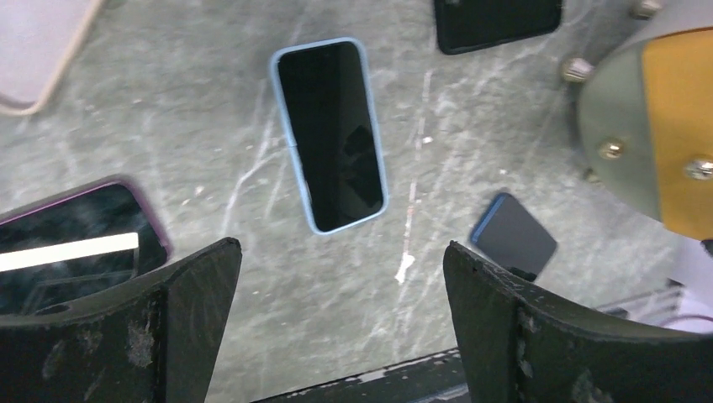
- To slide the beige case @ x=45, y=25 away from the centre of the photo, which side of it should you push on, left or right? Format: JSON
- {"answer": "right"}
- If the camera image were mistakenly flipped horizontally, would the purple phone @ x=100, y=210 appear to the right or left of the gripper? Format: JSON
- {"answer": "right"}
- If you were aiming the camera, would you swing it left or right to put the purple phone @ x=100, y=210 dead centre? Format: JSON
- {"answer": "left"}
